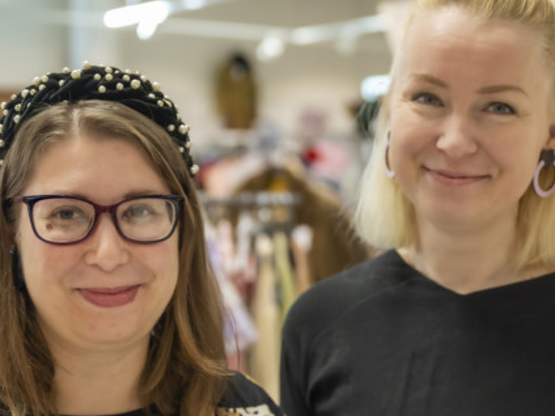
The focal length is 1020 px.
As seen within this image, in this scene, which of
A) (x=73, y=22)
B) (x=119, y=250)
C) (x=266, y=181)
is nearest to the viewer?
(x=119, y=250)

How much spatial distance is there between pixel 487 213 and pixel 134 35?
10.1 meters

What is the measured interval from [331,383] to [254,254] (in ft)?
9.64

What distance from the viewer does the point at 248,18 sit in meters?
12.5

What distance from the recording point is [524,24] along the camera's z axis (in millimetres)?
1630

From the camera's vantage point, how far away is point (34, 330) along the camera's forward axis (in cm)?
149

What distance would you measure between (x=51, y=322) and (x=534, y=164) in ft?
2.64

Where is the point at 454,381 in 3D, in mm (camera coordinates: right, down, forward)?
(290, 284, 1645)

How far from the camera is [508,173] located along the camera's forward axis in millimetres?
1614

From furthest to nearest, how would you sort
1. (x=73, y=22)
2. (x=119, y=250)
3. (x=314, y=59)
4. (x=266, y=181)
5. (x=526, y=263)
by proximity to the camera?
(x=314, y=59)
(x=73, y=22)
(x=266, y=181)
(x=526, y=263)
(x=119, y=250)

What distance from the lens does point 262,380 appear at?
178 inches

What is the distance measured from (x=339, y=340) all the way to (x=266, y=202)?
9.06ft

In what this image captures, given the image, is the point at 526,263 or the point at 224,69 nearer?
the point at 526,263

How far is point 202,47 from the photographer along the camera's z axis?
39.1 feet

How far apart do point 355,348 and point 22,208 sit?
2.05ft

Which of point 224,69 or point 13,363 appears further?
point 224,69

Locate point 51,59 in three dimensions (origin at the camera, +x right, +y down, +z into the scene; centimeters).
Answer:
(-229, -151, 1054)

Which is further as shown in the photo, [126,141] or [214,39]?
[214,39]

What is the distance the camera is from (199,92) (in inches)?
468

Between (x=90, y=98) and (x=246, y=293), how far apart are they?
3.17m

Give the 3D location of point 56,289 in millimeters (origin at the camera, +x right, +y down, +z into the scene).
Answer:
(-305, 114, 1419)

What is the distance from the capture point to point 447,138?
1.60 metres

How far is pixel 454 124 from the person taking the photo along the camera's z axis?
1603 mm
